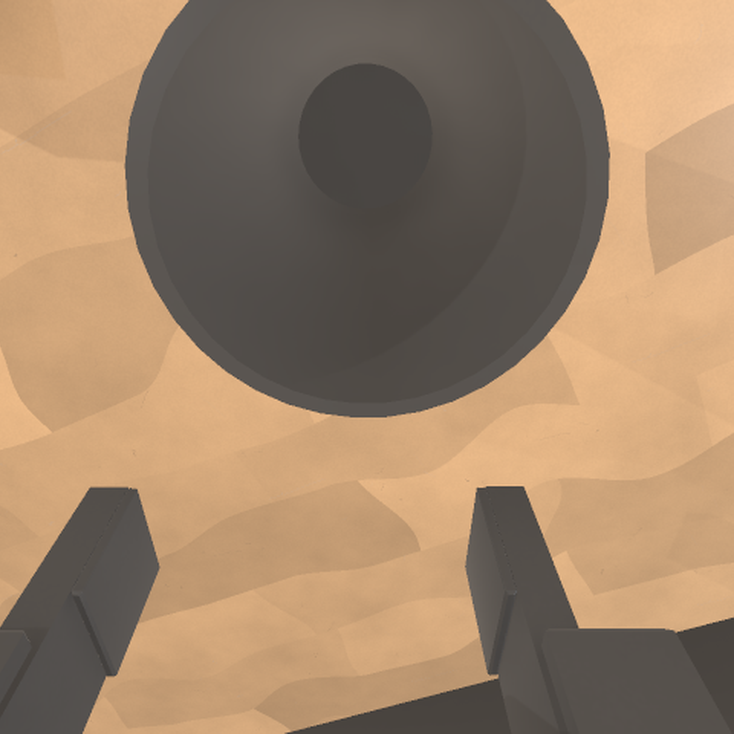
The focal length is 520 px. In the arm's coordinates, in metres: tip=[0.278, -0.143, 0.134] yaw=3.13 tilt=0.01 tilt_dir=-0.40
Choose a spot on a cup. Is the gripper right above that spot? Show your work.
Cup: at (367, 191)
Going straight down, the gripper lands at: (335, 313)
Error right in the picture ~ 0.011 m
Error up in the picture ~ 0.045 m
Picture right, in the arm's axes = (cos(yaw), sin(yaw)) = (cos(3.13), sin(3.13)) = (-1.000, 0.012)
Picture up, in the arm's axes = (-sin(yaw), cos(yaw)) = (-0.012, -1.000)
Move = error right * picture right + error up * picture up = 0.011 * (-1.000, 0.012) + 0.045 * (-0.012, -1.000) = (-0.012, -0.045) m
Target = tip + move = (0.278, -0.143) + (-0.012, -0.045) = (0.266, -0.188) m
Length of the move = sqrt((-0.012)**2 + (-0.045)**2) = 0.047 m
Lined up (within 0.02 m)? 0.047 >= 0.02, so no
